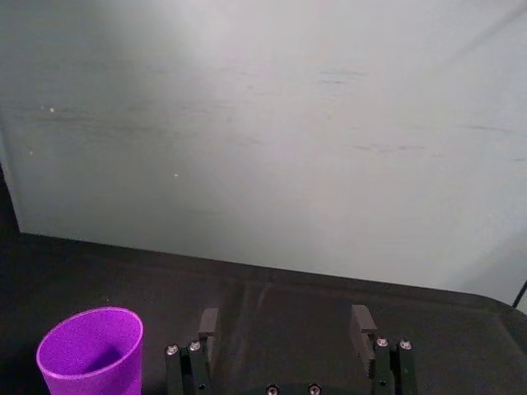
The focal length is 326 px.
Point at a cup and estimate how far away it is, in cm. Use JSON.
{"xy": [91, 349], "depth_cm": 23.8}
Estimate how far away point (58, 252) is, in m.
0.475
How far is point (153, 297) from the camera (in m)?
0.390
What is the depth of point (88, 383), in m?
0.179
